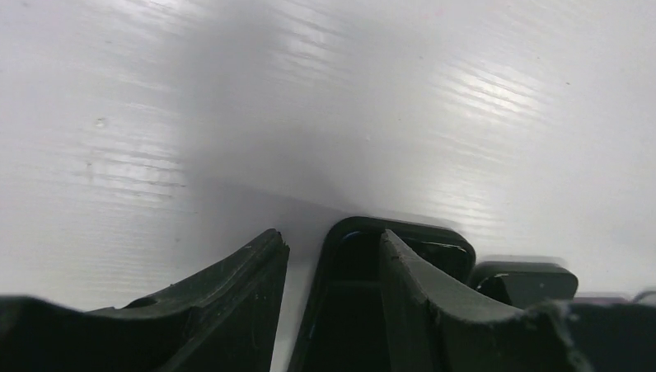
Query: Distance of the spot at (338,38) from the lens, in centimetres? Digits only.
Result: 12.4
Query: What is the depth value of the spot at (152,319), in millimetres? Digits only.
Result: 51
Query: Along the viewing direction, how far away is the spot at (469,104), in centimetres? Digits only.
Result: 14.5
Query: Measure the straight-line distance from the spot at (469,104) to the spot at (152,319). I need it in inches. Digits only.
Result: 5.3
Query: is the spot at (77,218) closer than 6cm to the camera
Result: Nope.
